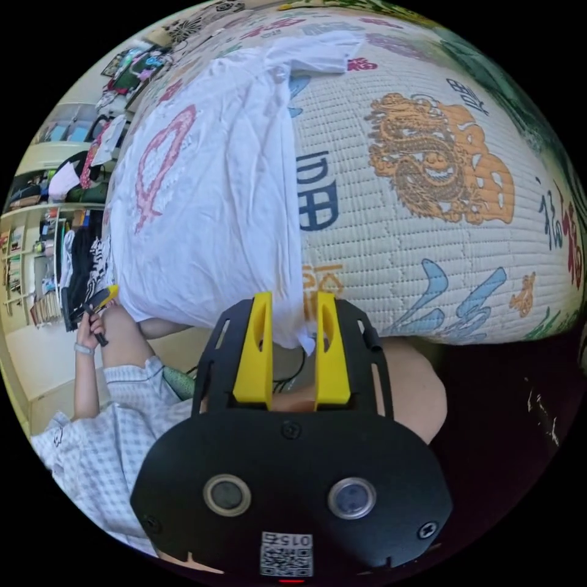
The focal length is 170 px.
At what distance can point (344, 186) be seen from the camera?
145mm

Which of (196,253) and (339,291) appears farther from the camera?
(196,253)

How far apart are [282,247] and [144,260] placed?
1.140 ft

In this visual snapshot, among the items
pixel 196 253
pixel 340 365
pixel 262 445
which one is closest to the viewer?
pixel 262 445

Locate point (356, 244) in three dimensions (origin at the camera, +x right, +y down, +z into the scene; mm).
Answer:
(61, -50, 152)

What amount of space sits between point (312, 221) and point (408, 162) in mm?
118

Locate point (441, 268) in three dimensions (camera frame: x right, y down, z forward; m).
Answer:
(0.140, -0.027, 0.124)

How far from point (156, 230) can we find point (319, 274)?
331mm

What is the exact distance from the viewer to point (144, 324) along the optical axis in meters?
0.476

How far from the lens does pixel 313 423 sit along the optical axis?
0.151 ft

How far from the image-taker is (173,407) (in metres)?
0.270

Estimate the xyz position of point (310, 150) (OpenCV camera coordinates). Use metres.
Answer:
(0.020, -0.160, 0.147)

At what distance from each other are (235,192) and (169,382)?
43.6 centimetres

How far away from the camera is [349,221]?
15.1 centimetres

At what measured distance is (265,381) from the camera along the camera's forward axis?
64 mm

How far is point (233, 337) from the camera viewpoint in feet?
0.272

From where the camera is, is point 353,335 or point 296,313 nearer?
point 353,335

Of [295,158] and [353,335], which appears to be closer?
[353,335]

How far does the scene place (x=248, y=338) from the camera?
0.269ft

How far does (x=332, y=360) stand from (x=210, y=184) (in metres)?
0.263

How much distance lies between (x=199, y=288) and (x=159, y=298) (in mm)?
151

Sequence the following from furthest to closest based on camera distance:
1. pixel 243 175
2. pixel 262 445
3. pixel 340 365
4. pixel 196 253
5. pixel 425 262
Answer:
pixel 196 253 > pixel 243 175 > pixel 425 262 > pixel 340 365 > pixel 262 445

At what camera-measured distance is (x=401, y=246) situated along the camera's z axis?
5.37 inches
